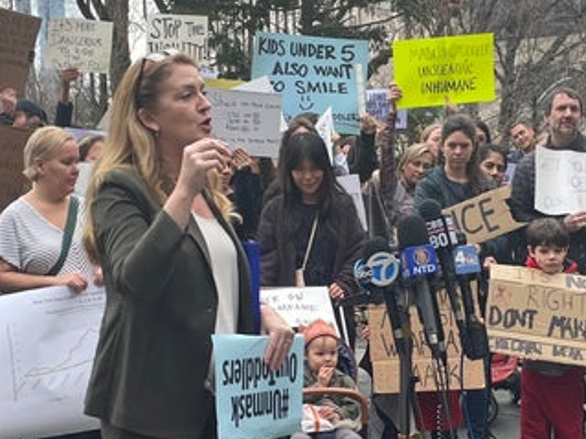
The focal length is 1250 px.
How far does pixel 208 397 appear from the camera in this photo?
3440mm

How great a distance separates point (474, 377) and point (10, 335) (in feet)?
7.87

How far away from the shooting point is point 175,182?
356 cm

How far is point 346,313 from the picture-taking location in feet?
23.1

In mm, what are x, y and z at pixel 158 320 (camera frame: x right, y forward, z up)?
(-359, 3367, -271)

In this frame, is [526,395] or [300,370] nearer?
[300,370]

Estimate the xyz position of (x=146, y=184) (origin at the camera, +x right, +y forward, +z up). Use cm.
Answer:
(-40, 346, 10)

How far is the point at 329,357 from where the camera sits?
20.2ft

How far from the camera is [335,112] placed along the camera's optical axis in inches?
395

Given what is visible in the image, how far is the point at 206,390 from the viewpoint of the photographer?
343 cm

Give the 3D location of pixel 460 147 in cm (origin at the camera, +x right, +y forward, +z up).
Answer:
(102, 758, 44)

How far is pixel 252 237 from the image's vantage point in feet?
27.6

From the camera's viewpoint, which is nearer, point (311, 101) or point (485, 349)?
point (485, 349)

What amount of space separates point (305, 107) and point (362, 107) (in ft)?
3.33

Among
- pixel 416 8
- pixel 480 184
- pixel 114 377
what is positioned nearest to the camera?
pixel 114 377

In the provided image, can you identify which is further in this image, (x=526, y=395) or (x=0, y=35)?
(x=0, y=35)

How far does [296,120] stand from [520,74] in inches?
675

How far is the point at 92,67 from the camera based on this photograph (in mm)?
11595

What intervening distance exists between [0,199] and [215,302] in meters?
5.26

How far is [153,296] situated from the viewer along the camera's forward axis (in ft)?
10.7

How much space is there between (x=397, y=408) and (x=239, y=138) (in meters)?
2.55

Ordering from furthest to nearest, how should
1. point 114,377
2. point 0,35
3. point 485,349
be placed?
point 0,35 > point 485,349 > point 114,377

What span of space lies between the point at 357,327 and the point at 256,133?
1.47m
